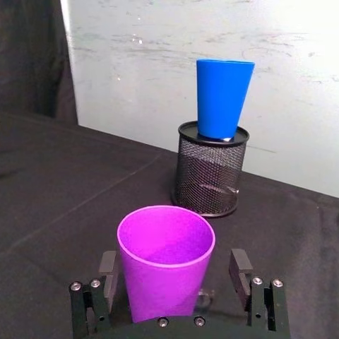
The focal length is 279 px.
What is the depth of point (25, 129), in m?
0.618
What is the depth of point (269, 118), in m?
0.672
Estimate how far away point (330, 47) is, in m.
0.556
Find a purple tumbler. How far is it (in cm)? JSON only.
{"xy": [165, 265], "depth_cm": 15.3}
